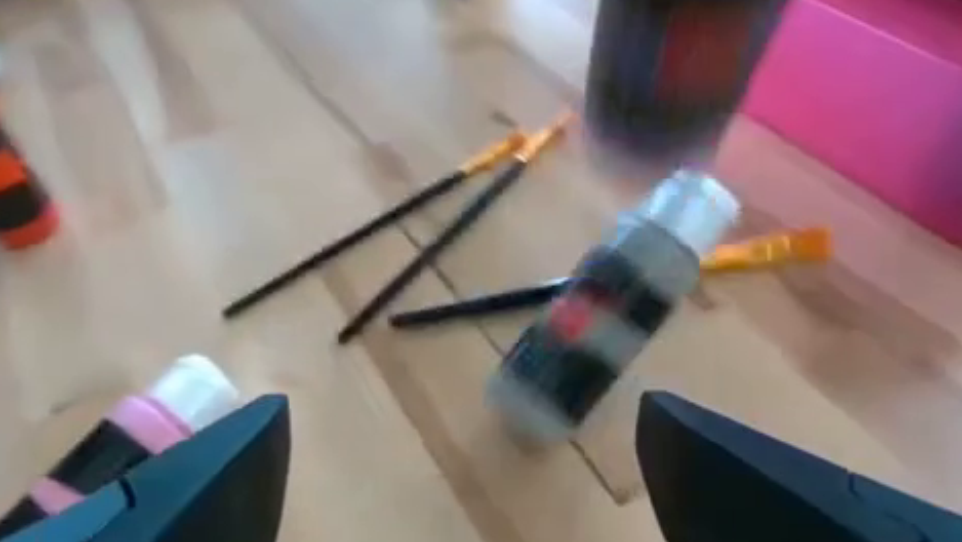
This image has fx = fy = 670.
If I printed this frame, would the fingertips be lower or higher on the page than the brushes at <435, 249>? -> lower
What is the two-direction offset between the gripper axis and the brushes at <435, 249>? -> 3 mm to the left / 23 mm down
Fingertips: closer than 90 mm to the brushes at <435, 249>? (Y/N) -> N
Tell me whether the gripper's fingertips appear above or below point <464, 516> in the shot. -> above
